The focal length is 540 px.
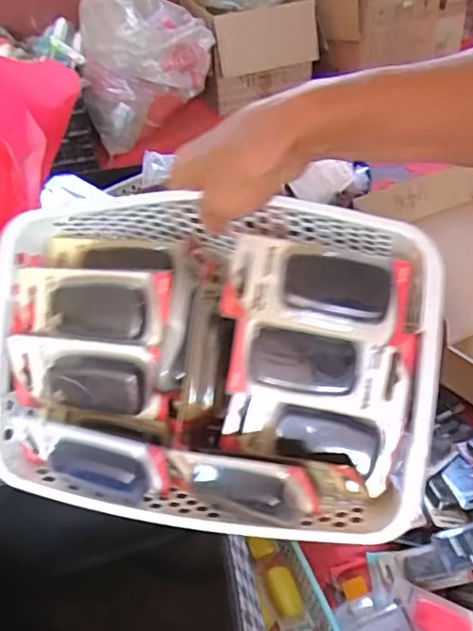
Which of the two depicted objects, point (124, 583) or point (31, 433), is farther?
point (124, 583)

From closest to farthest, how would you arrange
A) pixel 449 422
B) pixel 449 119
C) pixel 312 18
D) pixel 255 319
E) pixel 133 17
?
pixel 449 119, pixel 255 319, pixel 449 422, pixel 133 17, pixel 312 18

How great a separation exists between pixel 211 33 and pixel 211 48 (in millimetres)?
40

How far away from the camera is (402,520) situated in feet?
1.03

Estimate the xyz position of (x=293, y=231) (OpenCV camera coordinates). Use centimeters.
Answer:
(3.9, -5.8, 37.9)

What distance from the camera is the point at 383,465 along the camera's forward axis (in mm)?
341

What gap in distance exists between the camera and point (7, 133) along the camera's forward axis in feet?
1.91

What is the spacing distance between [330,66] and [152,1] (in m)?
0.62

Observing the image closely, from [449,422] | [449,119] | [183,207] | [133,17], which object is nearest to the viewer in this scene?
[449,119]

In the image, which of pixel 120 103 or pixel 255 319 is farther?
pixel 120 103

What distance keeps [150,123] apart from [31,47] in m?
0.38

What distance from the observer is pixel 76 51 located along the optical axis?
156.4 cm

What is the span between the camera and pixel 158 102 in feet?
5.39

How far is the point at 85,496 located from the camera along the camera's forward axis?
1.197 feet

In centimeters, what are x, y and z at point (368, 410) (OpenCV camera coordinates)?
(8.3, 6.0, 33.7)

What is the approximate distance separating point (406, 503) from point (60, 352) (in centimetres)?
24.1

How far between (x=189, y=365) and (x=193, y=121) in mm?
1529

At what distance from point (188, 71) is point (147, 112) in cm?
17.3

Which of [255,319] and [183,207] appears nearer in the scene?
[255,319]

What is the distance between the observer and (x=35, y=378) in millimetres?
385

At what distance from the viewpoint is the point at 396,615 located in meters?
0.66

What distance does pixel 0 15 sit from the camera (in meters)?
1.79

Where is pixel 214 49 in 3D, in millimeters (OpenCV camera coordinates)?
(-64, -786, 1638)
